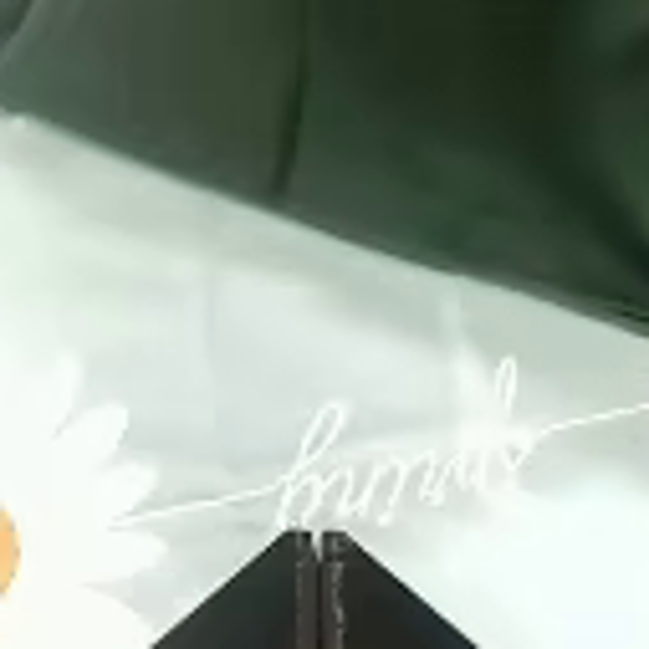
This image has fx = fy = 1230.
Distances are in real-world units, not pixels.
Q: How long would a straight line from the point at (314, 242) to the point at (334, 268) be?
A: Approximately 1.0 centimetres.
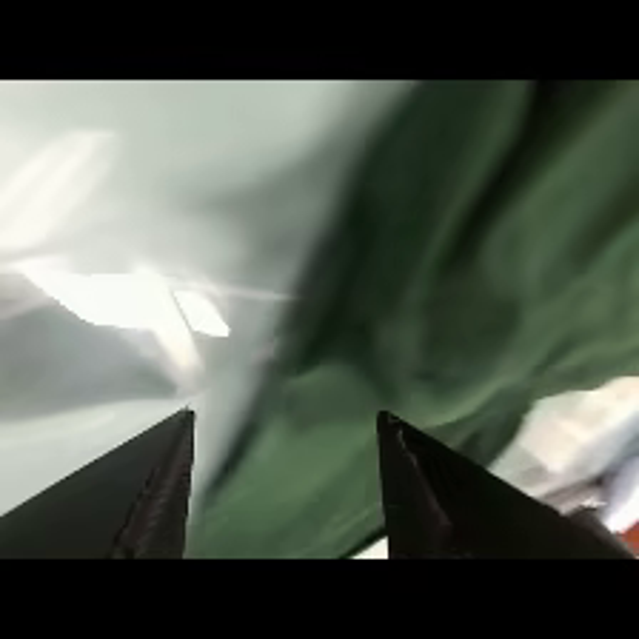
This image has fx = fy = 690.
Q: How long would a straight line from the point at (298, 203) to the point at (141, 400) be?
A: Approximately 6.3 centimetres.
